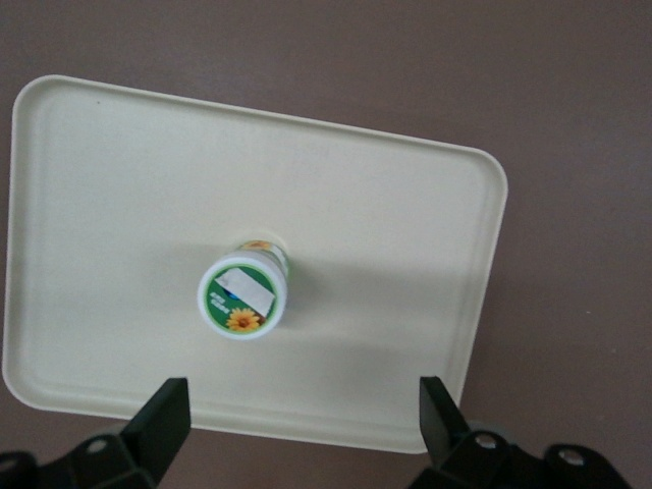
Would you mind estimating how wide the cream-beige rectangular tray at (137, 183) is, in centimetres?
Roughly 27.0 cm.

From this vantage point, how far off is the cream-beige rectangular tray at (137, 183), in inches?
Roughly 12.2 in.

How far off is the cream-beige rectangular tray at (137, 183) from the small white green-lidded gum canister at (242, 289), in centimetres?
Roughly 14.5 cm.

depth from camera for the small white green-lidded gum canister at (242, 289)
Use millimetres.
Roughly 239 mm.

